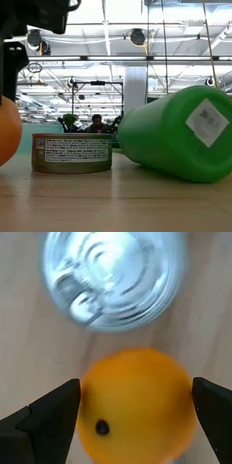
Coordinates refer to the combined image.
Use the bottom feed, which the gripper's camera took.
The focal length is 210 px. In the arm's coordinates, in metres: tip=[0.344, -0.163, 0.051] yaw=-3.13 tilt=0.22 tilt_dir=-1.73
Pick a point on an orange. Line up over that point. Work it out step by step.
Orange: pixel (133, 405)
Where the gripper would land: (135, 385)
Gap right in the image ≈ -0.002 m
Gap up in the image ≈ -0.008 m
Image right, in the arm's axes = (cos(yaw), sin(yaw)) = (cos(-3.13), sin(-3.13)) = (-1.000, -0.012)
Image up, in the arm's axes = (-sin(yaw), cos(yaw)) = (0.012, -1.000)
Move = gap right × image right + gap up × image up = -0.002 × (-1.000, -0.012) + (-0.008) × (0.012, -1.000) = (0.002, 0.008) m
Goal = tip + move = (0.344, -0.163) + (0.002, 0.008) = (0.346, -0.155) m
Length of the move = √(0.002² + 0.008²) = 0.008 m
Lined up before the move (within 0.02 m)? 0.008 < 0.02, so yes
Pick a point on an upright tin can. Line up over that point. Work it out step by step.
Upright tin can: pixel (111, 274)
Where the gripper would land: (135, 385)
Gap right in the image ≈ -0.012 m
Gap up in the image ≈ 0.061 m
Image right, in the arm's axes = (cos(yaw), sin(yaw)) = (cos(-3.13), sin(-3.13)) = (-1.000, -0.012)
Image up, in the arm's axes = (-sin(yaw), cos(yaw)) = (0.012, -1.000)
Move = gap right × image right + gap up × image up = -0.012 × (-1.000, -0.012) + 0.061 × (0.012, -1.000) = (0.013, -0.061) m
Goal = tip + move = (0.344, -0.163) + (0.013, -0.061) = (0.357, -0.224) m
Length of the move = √(0.013² + (-0.061)²) = 0.062 m
Lined up before the move (within 0.02 m)? 0.062 ≥ 0.02, so no
